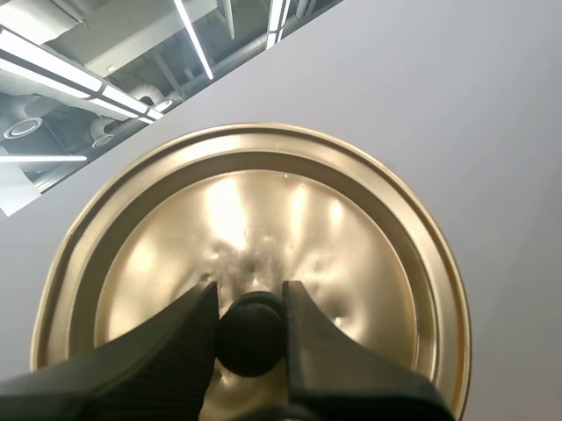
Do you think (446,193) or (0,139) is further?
(0,139)

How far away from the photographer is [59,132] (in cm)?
211.1

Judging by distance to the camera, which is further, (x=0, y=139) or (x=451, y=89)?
(x=0, y=139)

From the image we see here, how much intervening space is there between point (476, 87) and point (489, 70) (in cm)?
3.2

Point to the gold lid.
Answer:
(262, 211)

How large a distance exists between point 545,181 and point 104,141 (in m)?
2.531

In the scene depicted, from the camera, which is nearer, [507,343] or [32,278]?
[32,278]

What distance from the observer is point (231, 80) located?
51.7 centimetres

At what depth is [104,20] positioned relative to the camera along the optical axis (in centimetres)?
168.5

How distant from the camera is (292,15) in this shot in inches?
100.22

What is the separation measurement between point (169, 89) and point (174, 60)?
9.47 inches

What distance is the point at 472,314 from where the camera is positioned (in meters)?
0.542

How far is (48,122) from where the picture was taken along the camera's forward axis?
203.1cm

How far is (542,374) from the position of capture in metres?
0.572

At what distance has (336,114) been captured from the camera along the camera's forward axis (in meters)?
0.526

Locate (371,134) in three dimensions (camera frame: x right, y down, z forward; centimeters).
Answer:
(13.1, -11.6, 52.7)

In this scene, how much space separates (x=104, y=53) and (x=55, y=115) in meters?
0.517

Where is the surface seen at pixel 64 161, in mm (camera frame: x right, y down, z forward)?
(-1419, -305, 2154)
